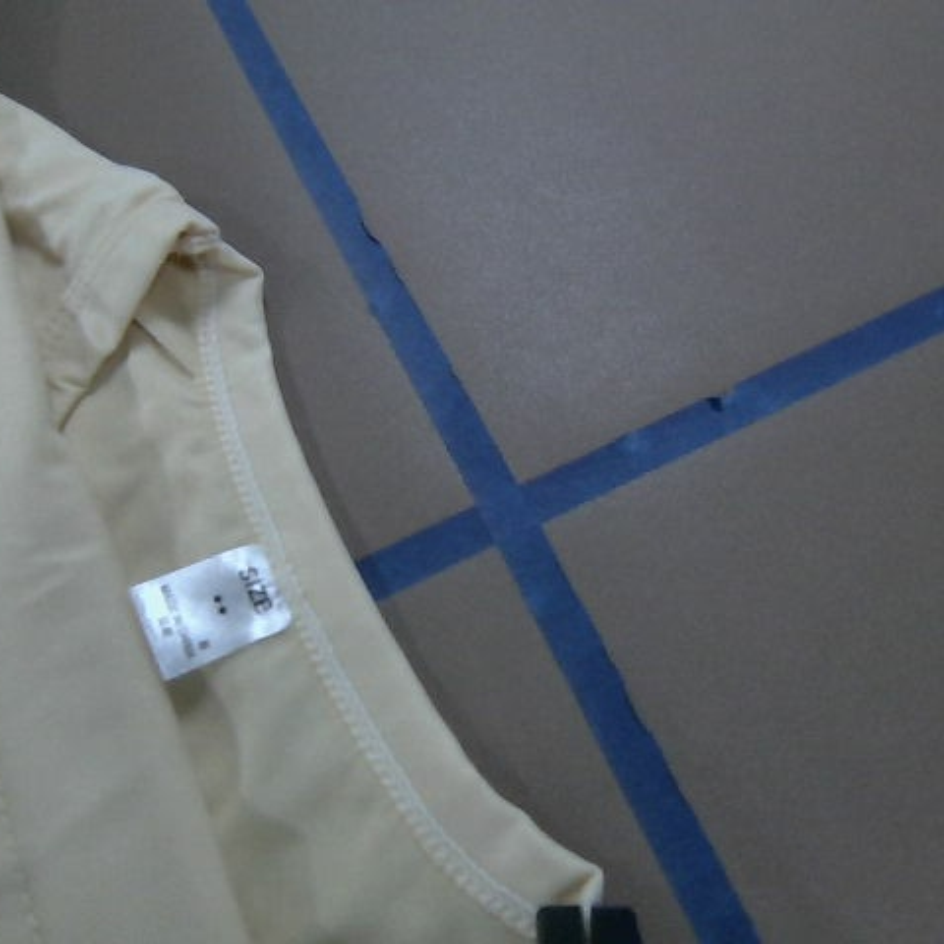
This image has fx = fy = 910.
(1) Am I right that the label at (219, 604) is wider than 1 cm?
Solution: yes
